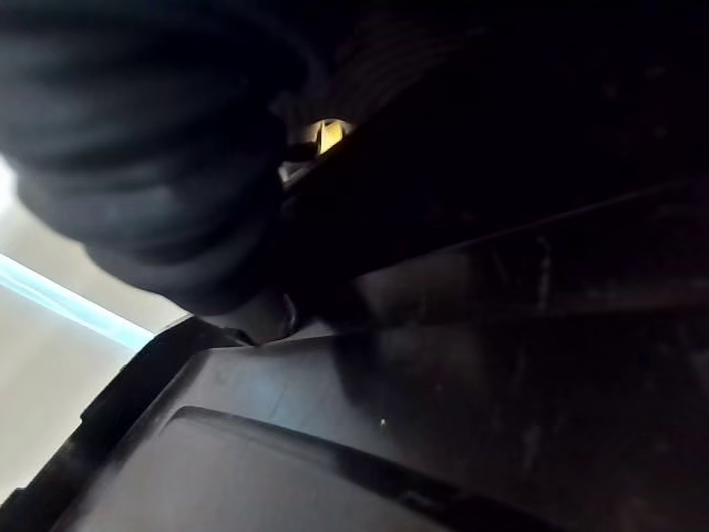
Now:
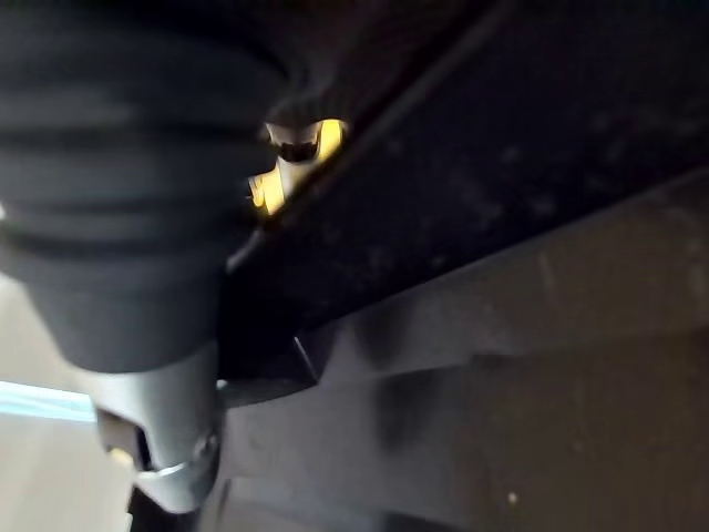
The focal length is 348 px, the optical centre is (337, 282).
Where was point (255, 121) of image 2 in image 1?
on the gripper
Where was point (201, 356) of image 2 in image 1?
on the gripper
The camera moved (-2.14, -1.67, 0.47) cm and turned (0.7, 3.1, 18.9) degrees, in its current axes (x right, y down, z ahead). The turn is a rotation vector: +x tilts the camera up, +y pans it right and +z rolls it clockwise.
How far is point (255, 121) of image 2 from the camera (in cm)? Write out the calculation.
Match in image 1: it moves with the camera, so can't triangulate
Estimated depth ≈ 6.0 cm
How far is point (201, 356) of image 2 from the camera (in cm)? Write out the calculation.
Match in image 1: it moves with the camera, so can't triangulate
Estimated depth ≈ 7.9 cm
